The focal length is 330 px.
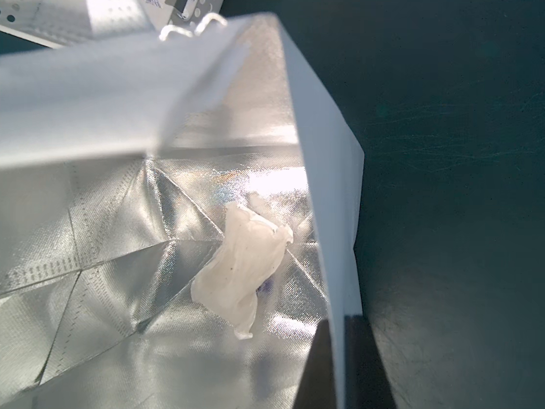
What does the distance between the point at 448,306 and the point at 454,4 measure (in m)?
0.278

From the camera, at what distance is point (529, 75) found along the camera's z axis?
0.869 feet

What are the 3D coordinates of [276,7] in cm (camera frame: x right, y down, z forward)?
(0.5, -21.3, 35.9)

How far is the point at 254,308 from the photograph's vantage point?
33.8 centimetres

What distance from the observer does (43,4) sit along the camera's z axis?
471mm

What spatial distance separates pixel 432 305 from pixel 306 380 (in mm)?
262

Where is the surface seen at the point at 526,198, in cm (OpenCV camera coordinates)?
(23.0, -0.4, 26.6)

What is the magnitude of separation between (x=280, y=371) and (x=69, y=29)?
1.538ft

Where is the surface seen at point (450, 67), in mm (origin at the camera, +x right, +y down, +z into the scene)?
(178, -127, 291)

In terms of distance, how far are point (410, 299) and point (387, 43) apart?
240 mm

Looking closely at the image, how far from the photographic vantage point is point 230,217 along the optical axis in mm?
336

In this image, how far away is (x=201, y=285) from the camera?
1.155ft

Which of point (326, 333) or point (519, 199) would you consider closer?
point (326, 333)

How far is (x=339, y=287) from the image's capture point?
0.095 meters

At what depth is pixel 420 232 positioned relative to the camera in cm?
29.9

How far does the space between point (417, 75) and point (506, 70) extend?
0.274ft

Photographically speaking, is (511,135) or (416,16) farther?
(416,16)

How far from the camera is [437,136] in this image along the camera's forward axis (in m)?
0.294

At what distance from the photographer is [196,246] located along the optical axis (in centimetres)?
35.4

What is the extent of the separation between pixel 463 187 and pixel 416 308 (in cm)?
11.4

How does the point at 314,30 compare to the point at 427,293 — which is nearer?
the point at 427,293
